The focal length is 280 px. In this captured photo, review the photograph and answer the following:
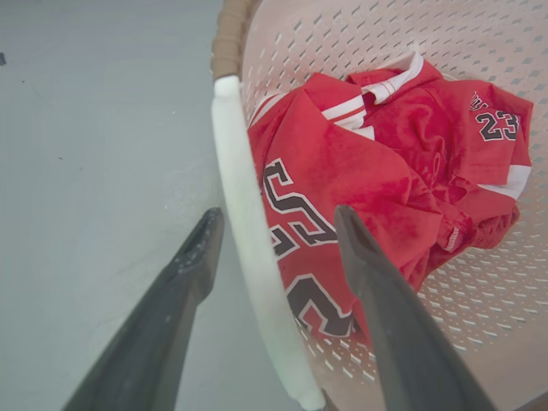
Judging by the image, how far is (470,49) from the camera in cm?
23.3

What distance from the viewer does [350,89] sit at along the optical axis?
0.746 feet

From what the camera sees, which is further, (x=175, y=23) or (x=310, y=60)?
(x=175, y=23)

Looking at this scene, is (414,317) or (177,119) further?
(177,119)

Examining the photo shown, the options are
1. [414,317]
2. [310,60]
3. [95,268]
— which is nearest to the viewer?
[414,317]

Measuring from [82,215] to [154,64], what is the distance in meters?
0.154

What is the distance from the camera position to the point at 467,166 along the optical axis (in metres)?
0.235

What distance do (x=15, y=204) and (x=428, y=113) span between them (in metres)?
0.380

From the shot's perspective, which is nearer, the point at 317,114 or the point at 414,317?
the point at 414,317

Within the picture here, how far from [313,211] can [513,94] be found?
24.3 centimetres

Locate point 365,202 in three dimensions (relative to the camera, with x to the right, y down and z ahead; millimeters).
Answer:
(64, -2, 196)

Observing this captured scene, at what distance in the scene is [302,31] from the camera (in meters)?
0.161

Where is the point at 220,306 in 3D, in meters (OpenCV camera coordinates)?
(-0.048, 0.090, 0.256)

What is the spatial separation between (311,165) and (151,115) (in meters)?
0.164

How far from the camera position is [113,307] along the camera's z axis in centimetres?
25.7

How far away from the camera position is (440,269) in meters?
0.262

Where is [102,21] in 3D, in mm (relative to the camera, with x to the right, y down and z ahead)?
(-159, -171, 255)

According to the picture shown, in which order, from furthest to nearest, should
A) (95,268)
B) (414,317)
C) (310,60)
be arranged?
(95,268), (310,60), (414,317)

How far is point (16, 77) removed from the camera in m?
0.249

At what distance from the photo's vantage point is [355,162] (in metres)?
0.196

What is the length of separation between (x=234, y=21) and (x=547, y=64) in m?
0.273

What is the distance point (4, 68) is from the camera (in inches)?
9.73

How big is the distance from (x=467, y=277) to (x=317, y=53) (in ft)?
0.747
